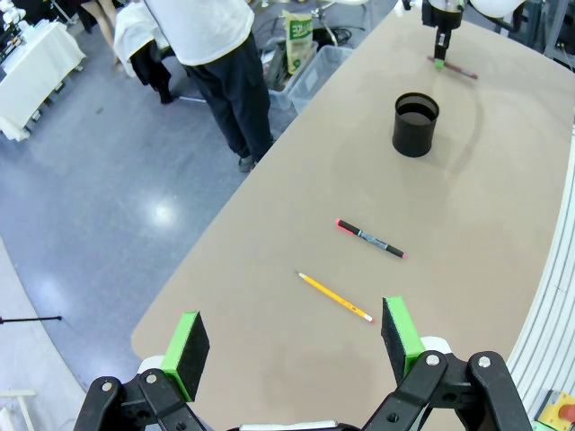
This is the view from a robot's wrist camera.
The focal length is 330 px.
Seen from the camera, the spot at pixel (289, 35) lies at a depth of 1.71 meters.
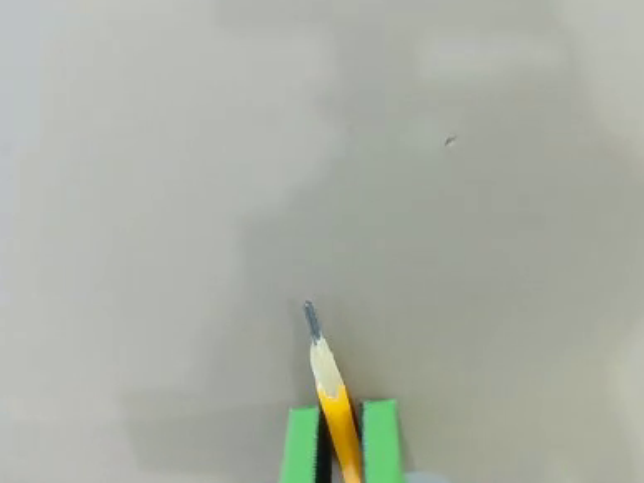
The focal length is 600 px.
Seen from the camera, the spot at pixel (14, 123) lies at a depth of 0.15 meters.
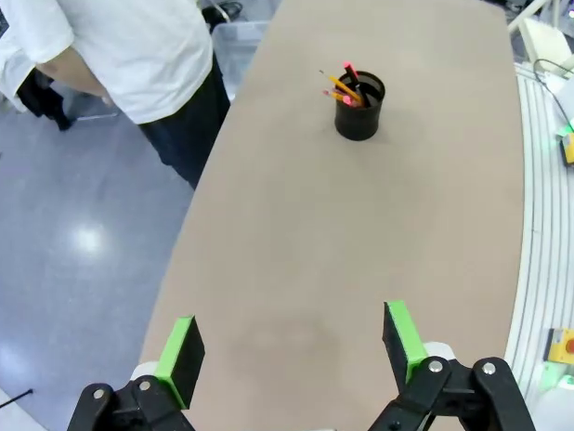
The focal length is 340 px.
Seen from the camera, the spot at pixel (118, 175) lies at a depth of 1.74 meters.
